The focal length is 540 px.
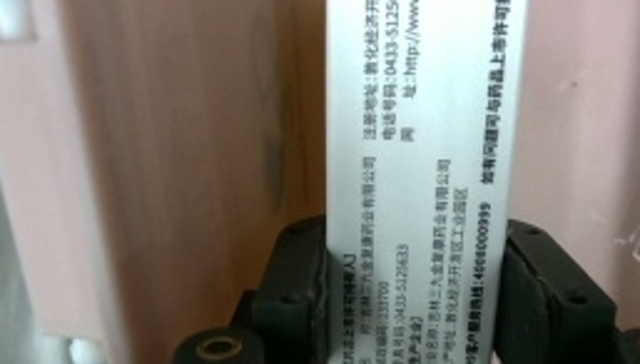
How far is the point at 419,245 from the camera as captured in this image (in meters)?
0.075

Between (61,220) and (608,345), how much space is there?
6.7 cm

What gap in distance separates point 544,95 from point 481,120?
10.5 centimetres

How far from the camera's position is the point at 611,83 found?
16.0 cm

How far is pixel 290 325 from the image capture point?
0.072m

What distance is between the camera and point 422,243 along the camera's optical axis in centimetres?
7.5

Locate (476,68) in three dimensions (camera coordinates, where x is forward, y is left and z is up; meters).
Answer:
(0.071, -0.021, 0.015)

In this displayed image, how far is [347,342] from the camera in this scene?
8.2 centimetres

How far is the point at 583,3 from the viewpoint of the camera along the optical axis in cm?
15.6

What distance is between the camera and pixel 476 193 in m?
0.073

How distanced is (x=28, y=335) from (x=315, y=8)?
175 mm

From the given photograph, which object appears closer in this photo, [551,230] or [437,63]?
[437,63]

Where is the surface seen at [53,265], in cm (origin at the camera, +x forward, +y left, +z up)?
(6.0, 2.9, -0.9)

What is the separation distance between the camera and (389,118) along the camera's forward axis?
2.84 inches

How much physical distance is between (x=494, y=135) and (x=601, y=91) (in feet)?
0.362

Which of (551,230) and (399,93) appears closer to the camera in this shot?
(399,93)

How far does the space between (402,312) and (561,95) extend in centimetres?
11.5

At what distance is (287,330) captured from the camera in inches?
2.83

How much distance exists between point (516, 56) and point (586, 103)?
0.352ft

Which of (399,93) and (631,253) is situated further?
(631,253)

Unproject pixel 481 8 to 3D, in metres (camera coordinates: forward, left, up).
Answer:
(0.070, -0.021, 0.022)
